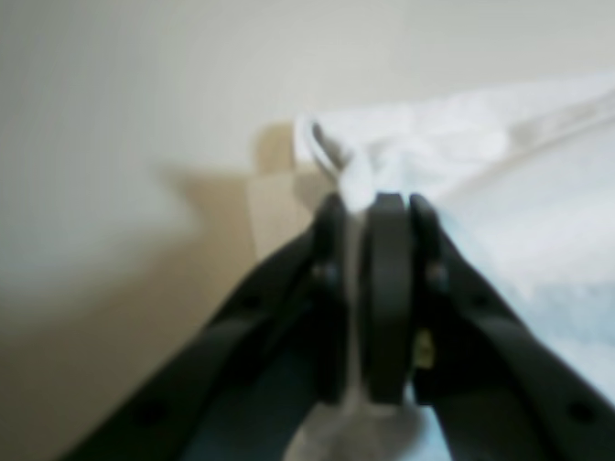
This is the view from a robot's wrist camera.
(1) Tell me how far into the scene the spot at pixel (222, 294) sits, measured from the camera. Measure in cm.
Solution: The spot at pixel (222, 294) sits about 16.1 cm away.
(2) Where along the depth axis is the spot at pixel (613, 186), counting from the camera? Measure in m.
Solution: That's 0.124 m.
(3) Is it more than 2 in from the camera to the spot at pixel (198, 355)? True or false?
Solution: true
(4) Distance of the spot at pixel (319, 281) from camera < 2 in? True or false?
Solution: false
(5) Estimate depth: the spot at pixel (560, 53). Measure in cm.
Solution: About 12.6 cm.
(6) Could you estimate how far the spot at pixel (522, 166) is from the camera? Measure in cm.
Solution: Around 12.8 cm.
